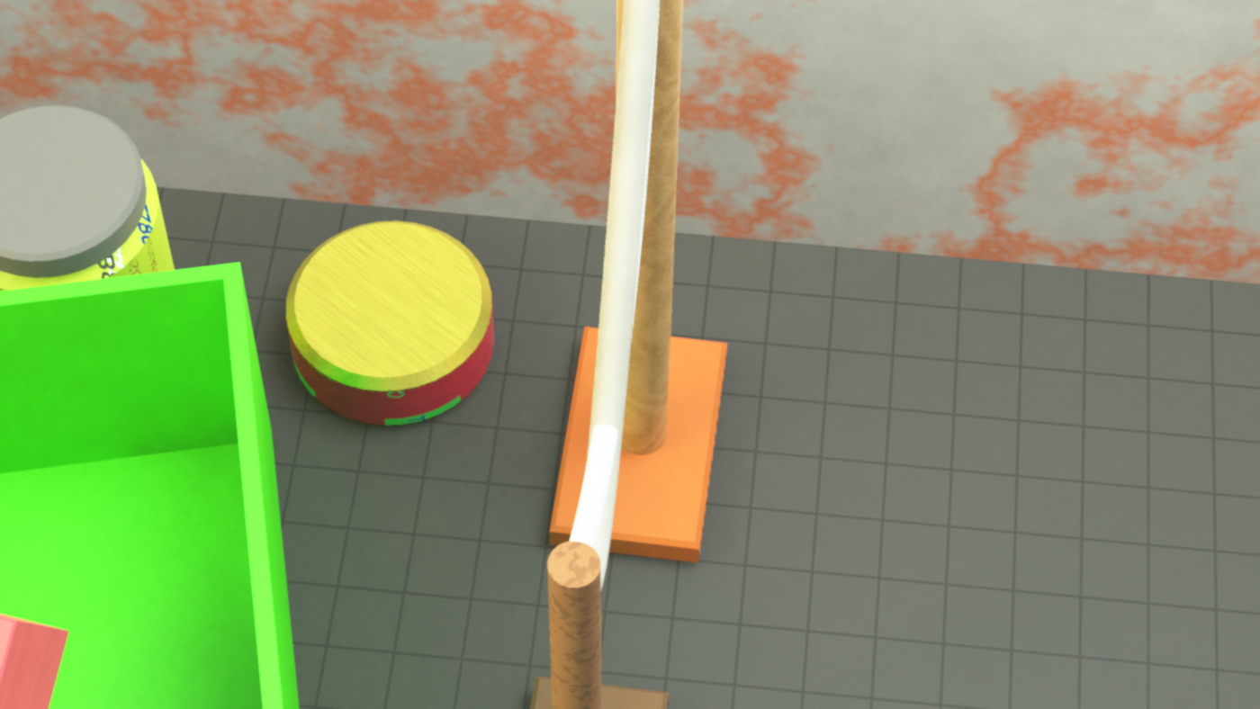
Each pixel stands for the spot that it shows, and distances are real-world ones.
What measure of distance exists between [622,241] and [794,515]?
0.256 m

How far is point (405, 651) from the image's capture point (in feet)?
3.600

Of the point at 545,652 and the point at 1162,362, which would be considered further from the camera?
the point at 1162,362

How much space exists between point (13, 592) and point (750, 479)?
11.77 inches

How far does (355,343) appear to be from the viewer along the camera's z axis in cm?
113.5

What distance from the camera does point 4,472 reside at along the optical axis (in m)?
1.137

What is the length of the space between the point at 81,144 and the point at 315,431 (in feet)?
0.517

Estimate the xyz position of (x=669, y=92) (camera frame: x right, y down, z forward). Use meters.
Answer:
(0.013, -0.088, 0.938)

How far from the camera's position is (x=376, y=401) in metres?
1.134

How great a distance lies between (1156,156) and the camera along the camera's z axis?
5.256ft

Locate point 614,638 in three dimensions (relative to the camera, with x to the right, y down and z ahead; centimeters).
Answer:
(-0.6, 11.2, 110.1)

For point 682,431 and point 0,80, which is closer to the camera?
point 682,431

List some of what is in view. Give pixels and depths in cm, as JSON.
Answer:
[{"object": "can", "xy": [391, 323], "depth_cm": 114.1}]

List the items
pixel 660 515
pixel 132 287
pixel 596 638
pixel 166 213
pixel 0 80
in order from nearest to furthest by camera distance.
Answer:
pixel 596 638 → pixel 132 287 → pixel 660 515 → pixel 166 213 → pixel 0 80

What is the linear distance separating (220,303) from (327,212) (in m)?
0.160

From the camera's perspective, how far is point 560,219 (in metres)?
1.714

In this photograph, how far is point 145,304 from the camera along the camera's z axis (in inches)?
41.53

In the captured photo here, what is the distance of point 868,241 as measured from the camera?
1.700m
